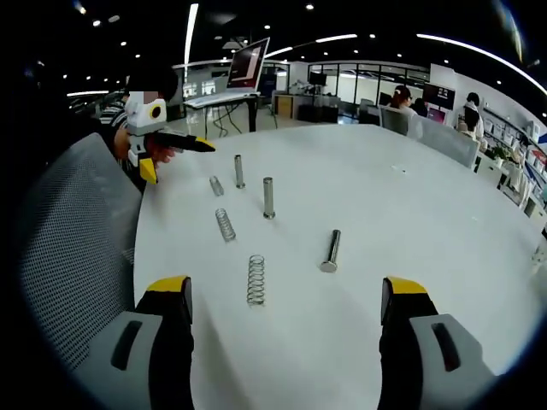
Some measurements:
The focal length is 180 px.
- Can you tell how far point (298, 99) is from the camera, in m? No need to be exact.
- Roughly 4.27 m
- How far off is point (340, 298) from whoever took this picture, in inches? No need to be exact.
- Roughly 6 in
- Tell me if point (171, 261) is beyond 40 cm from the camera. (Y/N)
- N
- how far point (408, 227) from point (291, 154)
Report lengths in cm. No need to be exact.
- Roughly 34 cm
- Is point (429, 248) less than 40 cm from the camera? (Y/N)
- Y
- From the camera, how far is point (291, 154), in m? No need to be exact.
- Roughly 0.47 m
